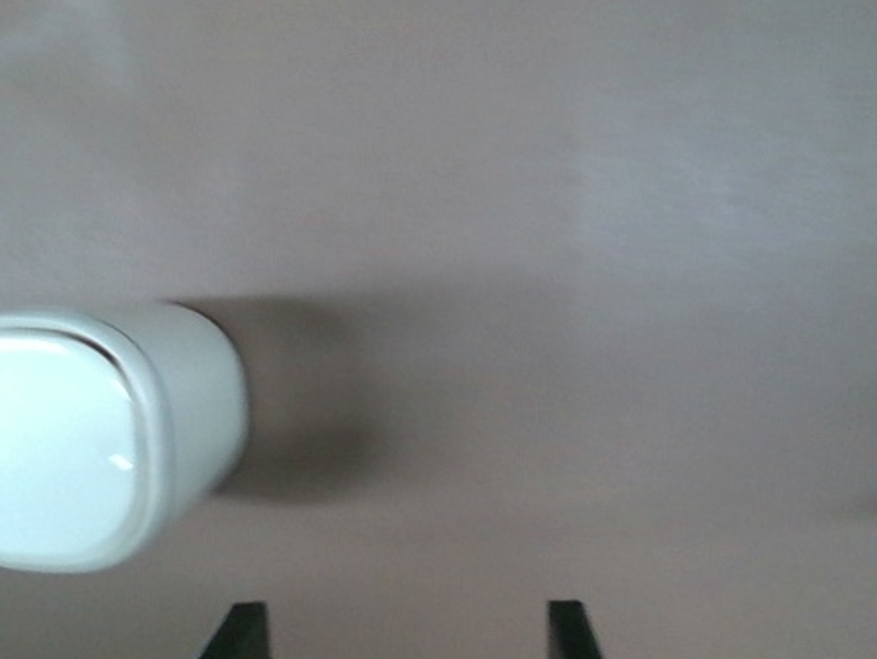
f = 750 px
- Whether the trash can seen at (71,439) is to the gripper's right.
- no
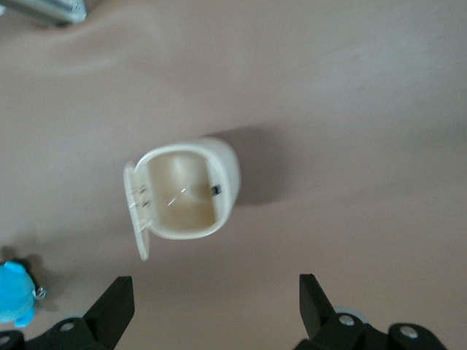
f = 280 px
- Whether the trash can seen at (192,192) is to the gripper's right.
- no
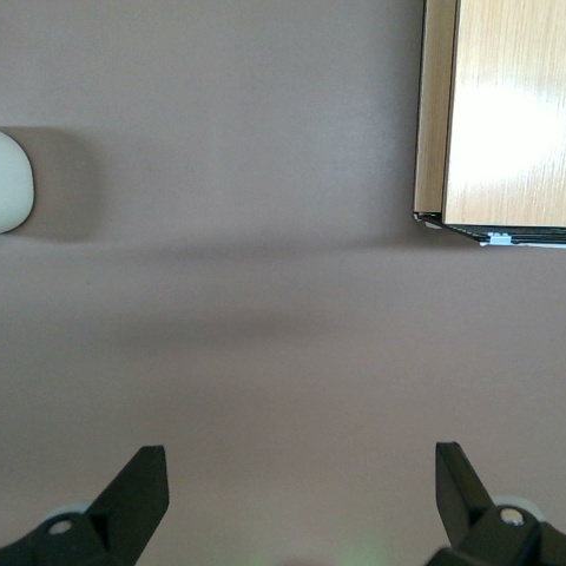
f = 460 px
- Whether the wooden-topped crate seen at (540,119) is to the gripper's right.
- yes
